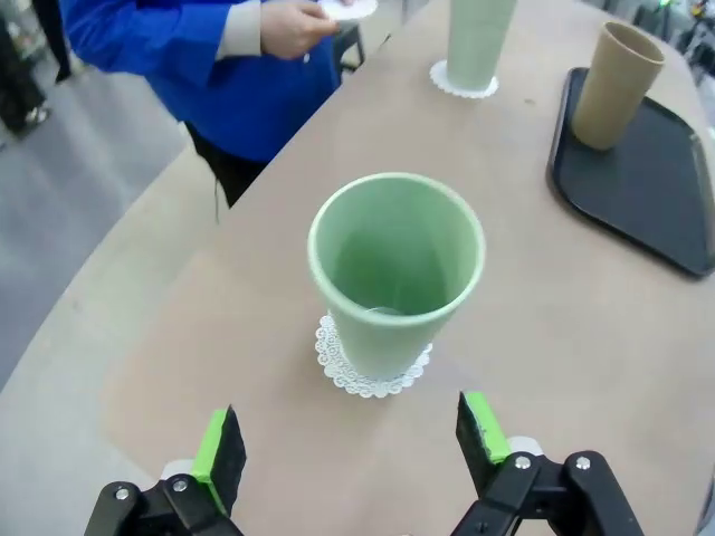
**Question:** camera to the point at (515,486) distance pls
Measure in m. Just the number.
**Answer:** 0.08

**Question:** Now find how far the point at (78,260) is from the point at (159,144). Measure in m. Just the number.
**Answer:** 0.67

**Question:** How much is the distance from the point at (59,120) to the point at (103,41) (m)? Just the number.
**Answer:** 2.14

